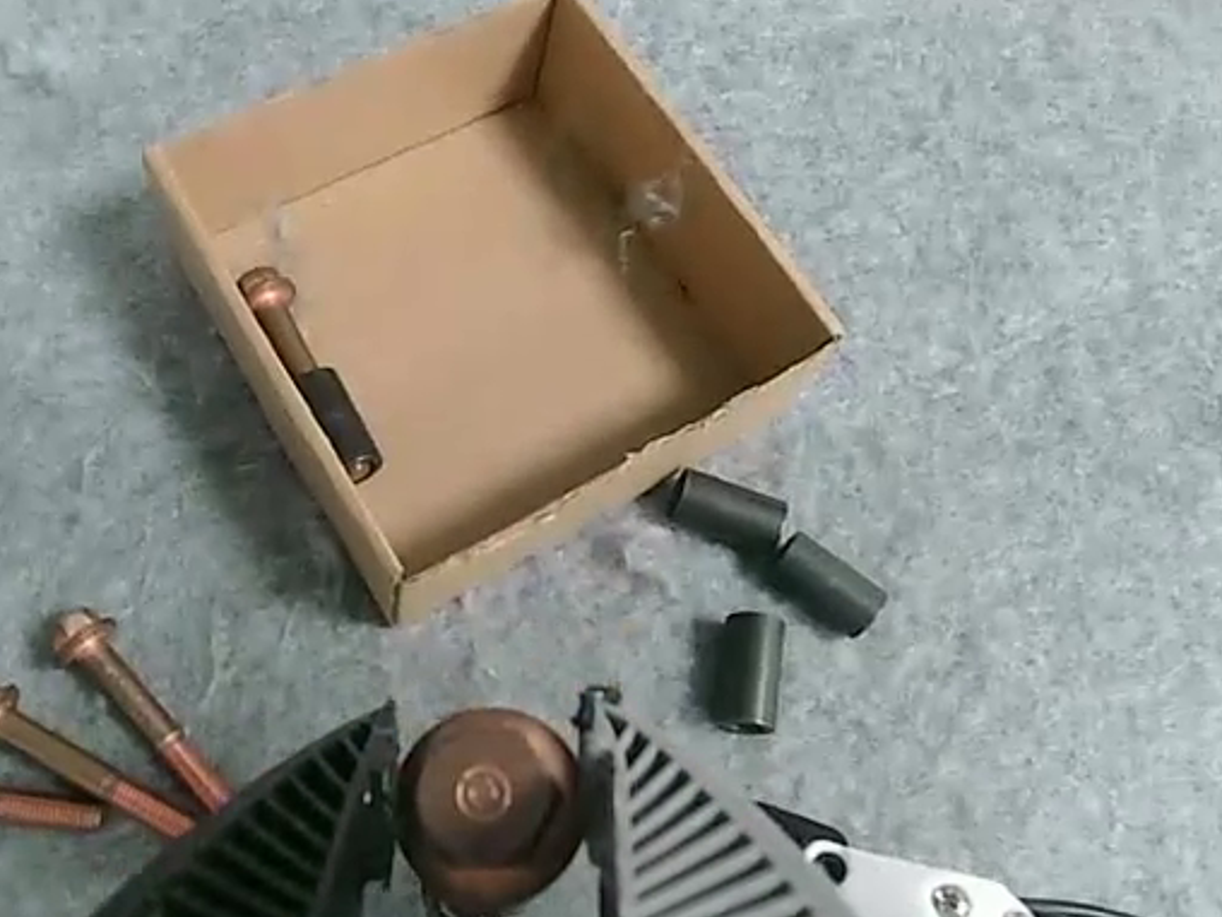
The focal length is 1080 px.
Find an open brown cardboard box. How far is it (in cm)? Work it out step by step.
Position in the image: (720, 253)
Endpoints: (379, 57), (625, 501)
Size in pixels = sqrt((625 - 379)^2 + (501 - 57)^2) = 508 px
True size ≈ 15.9 cm
Distance = focal length * true size / size in pixels = 1080 * 15.9 / 508 = 33.8 cm
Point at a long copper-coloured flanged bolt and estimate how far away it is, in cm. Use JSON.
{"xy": [489, 807], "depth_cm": 12.2}
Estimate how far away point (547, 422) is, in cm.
35.6
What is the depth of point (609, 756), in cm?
11.7
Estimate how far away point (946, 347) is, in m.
0.38
